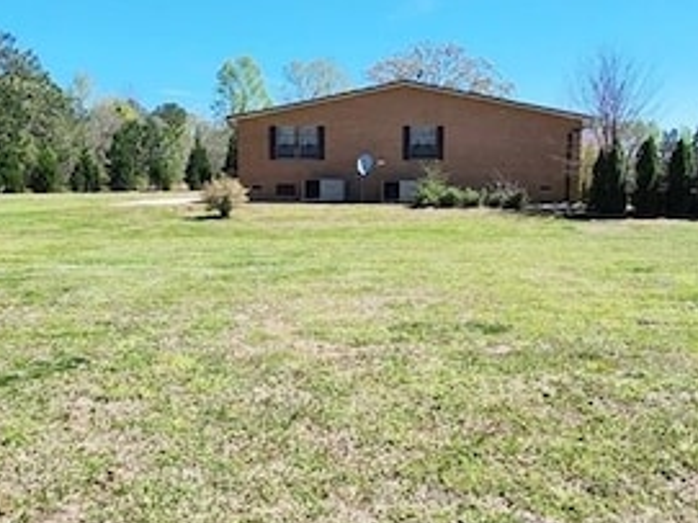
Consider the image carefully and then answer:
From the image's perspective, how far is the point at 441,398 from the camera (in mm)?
4357

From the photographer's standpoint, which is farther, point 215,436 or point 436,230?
point 436,230

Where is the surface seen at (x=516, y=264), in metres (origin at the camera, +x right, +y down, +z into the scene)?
(2.25, 0.03, 10.42)

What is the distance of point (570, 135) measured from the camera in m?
25.1

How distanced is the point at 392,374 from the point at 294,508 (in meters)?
1.87

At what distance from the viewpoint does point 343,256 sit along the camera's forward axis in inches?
451

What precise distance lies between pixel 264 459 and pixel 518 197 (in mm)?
20021

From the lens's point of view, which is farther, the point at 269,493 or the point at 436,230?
the point at 436,230

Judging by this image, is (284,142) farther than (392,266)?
Yes

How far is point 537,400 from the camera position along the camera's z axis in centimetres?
429

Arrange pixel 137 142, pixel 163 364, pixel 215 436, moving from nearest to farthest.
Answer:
pixel 215 436
pixel 163 364
pixel 137 142

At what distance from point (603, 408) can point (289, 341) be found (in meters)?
2.45

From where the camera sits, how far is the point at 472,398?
14.3 ft

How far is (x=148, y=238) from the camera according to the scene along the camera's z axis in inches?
590

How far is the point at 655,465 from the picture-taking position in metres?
3.37

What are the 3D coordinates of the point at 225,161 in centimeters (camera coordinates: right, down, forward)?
(-707, -581, 4520)

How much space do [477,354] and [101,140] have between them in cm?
5053

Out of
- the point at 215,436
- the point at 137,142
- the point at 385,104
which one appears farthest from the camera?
the point at 137,142

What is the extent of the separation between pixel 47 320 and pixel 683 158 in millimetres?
17323

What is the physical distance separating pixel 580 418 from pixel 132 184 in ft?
133

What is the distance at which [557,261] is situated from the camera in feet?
35.1

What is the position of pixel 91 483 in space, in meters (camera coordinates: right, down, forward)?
(-1.06, 0.91, 3.31)

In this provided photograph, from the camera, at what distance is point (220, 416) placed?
4127 mm
